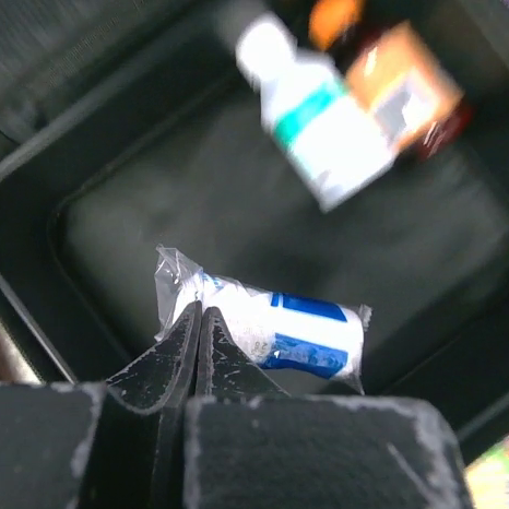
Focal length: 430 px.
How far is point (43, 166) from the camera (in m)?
0.20
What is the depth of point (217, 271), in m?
0.26
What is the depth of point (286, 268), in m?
0.26
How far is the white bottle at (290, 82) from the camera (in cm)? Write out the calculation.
True span ≈ 10.1 cm
Opposite edges: (249, 25), (363, 185)
Span in pixels = √((363 − 249)² + (185 − 25)²) = 196 px
Depth = focal length × true span / span in pixels = 430 × 10.1 / 196 = 22.2 cm
